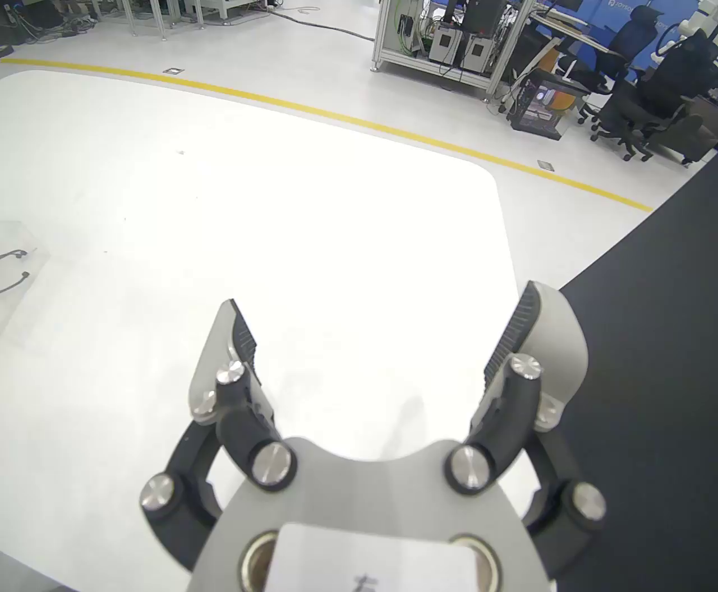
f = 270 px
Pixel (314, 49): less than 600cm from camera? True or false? true
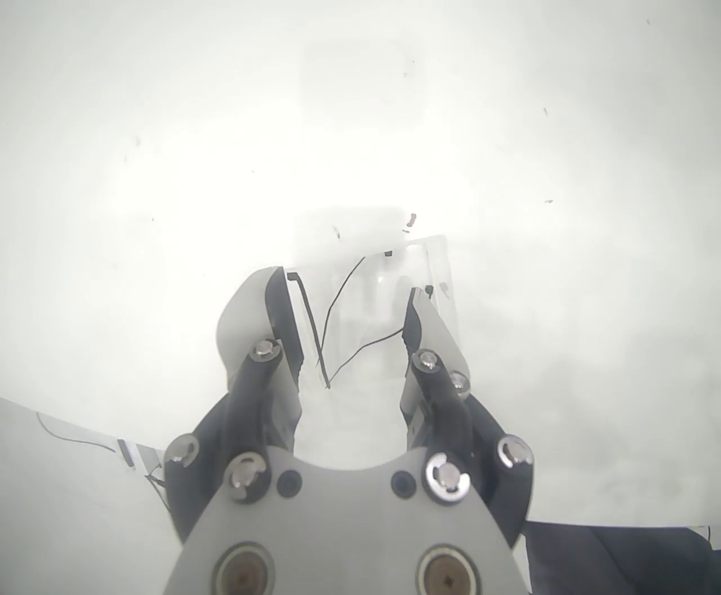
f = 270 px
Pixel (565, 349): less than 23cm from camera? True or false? true
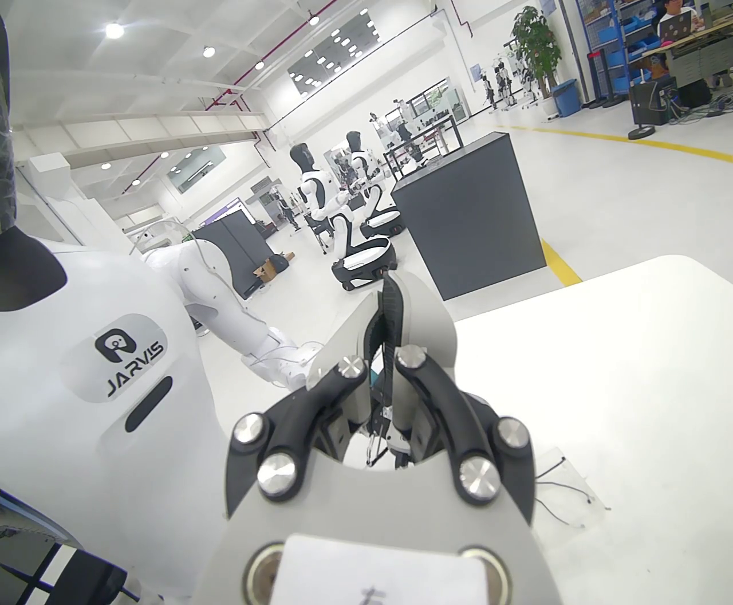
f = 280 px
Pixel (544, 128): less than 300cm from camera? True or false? false
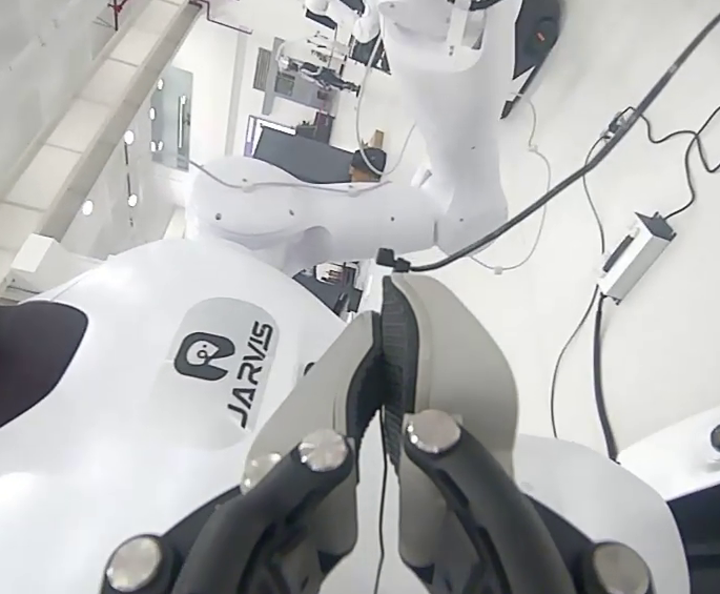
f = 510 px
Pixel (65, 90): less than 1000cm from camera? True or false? true
